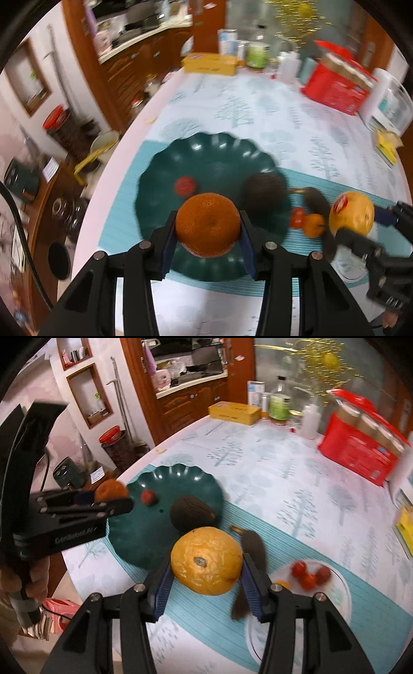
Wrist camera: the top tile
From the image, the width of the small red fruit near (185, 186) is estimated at 3.3 centimetres.
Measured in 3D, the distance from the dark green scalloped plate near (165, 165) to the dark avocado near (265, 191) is 16.2 centimetres.
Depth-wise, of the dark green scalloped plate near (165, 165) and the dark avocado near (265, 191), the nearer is the dark avocado.
